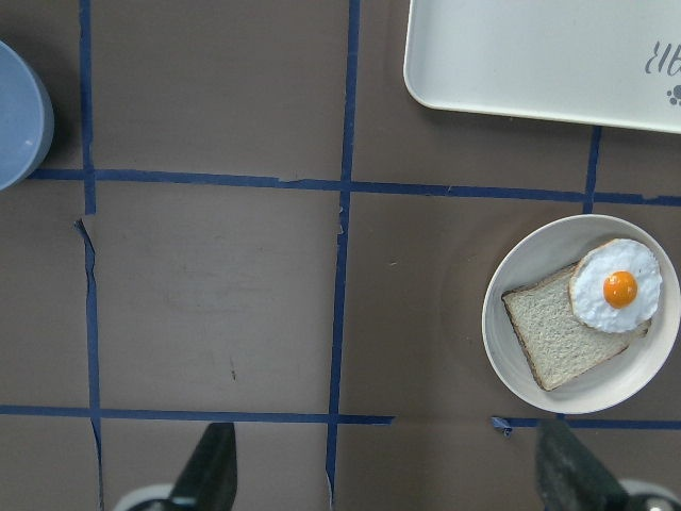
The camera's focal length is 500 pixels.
| camera-to-fried egg @ (x=615, y=281) distance | 45.4 cm |
| width (the fried egg @ (x=615, y=281)) | 8.2 cm |
| distance from the fried egg @ (x=615, y=281) to the bread @ (x=561, y=348) | 8.3 cm |
| range to the bread @ (x=561, y=348) | 48.7 cm |
